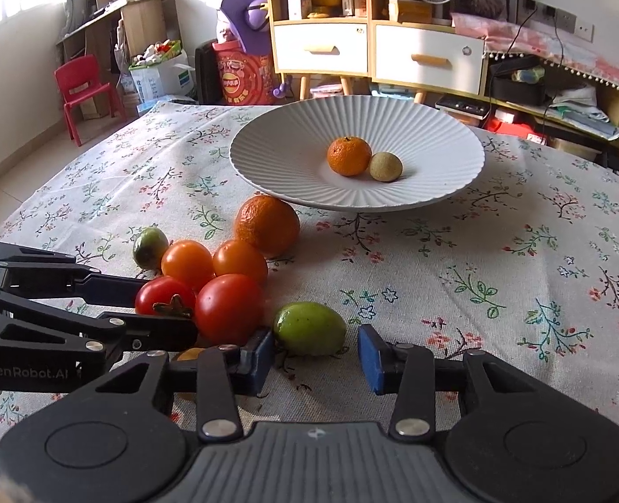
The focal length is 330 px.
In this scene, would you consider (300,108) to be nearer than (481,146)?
No

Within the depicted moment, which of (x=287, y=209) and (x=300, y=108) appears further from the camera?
(x=300, y=108)

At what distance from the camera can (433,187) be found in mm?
209

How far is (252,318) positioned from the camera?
0.500 feet

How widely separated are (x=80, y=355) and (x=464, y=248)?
216mm

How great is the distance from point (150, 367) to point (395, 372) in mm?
70

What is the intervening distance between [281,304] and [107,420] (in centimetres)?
13.3

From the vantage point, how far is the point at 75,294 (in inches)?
5.87

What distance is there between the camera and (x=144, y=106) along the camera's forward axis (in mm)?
1280

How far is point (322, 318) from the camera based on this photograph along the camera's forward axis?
0.480 feet

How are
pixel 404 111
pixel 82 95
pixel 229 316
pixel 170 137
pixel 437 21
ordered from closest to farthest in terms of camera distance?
pixel 229 316 < pixel 404 111 < pixel 170 137 < pixel 437 21 < pixel 82 95

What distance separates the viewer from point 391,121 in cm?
30.3

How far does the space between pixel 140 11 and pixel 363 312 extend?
6.292 ft

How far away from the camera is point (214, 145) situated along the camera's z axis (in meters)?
0.347

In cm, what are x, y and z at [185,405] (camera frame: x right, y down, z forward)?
(-6.2, 7.6, 14.1)

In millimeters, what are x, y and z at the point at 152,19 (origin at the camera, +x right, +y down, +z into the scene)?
(-873, -1282, 1314)

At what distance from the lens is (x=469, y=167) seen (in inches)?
8.35
